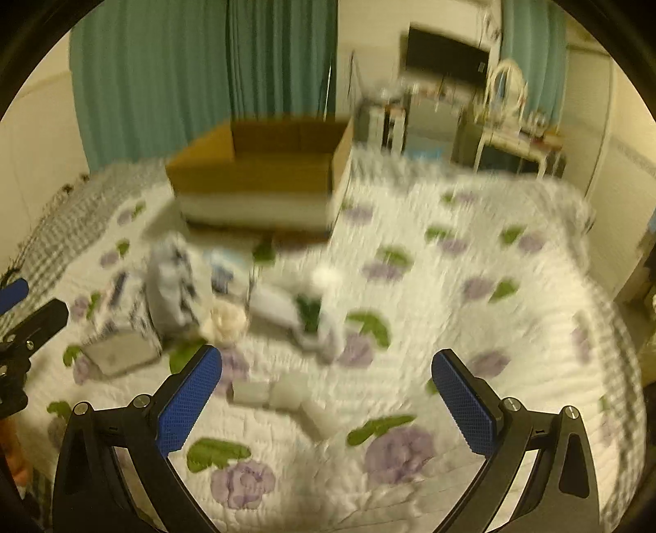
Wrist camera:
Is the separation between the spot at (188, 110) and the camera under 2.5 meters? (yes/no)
yes
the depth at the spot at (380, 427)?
It's 0.16 meters away.
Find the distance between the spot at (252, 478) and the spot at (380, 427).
Close to 0.10 meters.
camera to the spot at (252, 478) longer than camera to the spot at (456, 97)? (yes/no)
no
